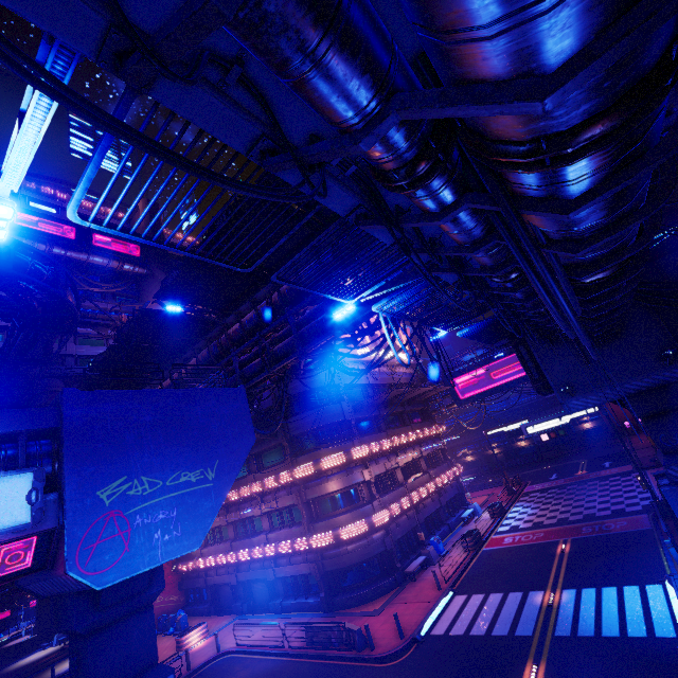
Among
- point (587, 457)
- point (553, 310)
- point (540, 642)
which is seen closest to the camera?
point (553, 310)

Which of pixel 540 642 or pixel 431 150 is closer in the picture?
pixel 431 150

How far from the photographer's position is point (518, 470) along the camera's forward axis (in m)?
51.8

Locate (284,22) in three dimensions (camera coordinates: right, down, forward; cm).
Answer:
(-36, -212, 227)

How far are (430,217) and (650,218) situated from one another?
4.00 metres

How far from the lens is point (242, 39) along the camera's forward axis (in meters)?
2.43

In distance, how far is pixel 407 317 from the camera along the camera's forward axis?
12.0 meters

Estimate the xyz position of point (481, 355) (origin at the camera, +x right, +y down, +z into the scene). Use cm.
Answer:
(1709, 197, 4066)

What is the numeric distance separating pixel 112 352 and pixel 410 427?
86.9 ft

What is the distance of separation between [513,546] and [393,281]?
22.1 meters

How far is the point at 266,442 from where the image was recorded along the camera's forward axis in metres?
28.2

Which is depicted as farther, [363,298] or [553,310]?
[363,298]

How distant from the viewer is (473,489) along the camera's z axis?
160ft

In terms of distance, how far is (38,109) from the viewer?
10.5 feet

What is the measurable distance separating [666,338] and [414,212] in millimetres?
18648

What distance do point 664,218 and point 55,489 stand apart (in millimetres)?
31065

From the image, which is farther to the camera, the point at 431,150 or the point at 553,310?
the point at 553,310

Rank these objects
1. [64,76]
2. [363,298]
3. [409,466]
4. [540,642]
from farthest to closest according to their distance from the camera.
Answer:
[409,466] > [540,642] > [363,298] > [64,76]

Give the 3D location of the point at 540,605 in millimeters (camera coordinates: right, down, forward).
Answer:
(9516, 12563, 15984)

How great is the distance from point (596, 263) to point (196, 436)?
14.2m

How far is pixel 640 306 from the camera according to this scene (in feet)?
58.0

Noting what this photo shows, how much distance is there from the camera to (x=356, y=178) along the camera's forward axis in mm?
4941

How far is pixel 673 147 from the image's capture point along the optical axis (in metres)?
3.28
